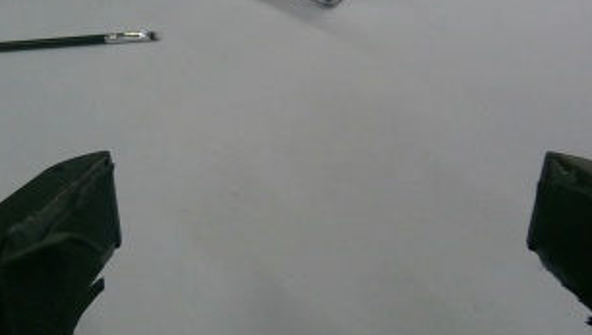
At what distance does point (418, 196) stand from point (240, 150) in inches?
3.79

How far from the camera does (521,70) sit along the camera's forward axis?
258 mm

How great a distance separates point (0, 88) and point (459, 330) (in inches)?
11.58

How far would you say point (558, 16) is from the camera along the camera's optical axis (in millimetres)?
285

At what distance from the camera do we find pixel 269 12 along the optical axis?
29.2 cm

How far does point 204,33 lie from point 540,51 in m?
0.22

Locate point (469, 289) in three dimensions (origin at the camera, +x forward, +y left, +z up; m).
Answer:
(0.190, -0.076, -0.053)

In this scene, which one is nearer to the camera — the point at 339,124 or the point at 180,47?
the point at 339,124

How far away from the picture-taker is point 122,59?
271mm

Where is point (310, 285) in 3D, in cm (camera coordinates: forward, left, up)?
(19.1, -0.6, -5.3)

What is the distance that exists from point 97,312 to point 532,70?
273 millimetres

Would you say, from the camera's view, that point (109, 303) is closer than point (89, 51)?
Yes

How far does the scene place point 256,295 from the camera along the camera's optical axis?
0.19 meters

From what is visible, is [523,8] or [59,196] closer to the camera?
[59,196]

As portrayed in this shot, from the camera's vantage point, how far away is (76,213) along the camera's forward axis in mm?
73

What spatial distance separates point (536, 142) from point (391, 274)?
0.11m

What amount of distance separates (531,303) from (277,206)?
120 mm

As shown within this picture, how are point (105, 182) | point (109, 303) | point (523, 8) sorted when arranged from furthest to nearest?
point (523, 8), point (109, 303), point (105, 182)

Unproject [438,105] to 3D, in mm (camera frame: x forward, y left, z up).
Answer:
(244, -82, 36)

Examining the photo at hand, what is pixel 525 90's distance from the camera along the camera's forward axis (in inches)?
9.85

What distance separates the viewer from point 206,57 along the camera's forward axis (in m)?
0.27

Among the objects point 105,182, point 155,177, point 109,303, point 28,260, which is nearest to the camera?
point 28,260

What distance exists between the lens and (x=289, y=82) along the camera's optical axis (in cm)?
25.6
